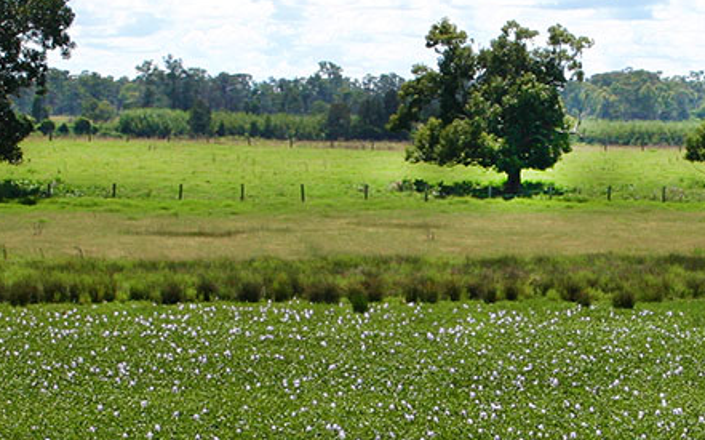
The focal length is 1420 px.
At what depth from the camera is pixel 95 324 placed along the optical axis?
28.2 meters

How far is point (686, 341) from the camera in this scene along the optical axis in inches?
1061

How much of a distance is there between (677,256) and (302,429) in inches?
1117

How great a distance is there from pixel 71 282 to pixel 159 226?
87.8 ft

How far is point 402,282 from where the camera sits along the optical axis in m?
36.0

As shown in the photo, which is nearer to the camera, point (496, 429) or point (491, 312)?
point (496, 429)

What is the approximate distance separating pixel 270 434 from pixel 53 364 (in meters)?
6.35

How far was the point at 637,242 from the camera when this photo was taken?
57.1 metres

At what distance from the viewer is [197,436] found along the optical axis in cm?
1790

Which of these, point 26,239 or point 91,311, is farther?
point 26,239

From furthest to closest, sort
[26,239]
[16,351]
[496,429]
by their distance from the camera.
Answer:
[26,239], [16,351], [496,429]

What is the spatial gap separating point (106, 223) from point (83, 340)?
37.6 metres

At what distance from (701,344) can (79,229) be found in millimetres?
37141

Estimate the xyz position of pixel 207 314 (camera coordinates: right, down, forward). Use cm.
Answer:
(-306, 199, 3016)

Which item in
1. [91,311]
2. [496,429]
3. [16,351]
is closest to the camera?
[496,429]

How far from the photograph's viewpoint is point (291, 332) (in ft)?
89.7

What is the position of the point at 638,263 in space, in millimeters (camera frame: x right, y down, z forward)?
(8672, 1308, 42681)

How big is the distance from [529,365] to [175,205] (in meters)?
51.5

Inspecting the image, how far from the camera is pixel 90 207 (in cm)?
7216

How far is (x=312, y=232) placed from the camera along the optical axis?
58.9 m

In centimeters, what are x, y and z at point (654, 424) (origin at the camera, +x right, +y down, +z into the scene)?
(410, 278, 1904)

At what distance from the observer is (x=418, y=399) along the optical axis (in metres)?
20.7

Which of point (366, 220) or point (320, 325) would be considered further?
point (366, 220)
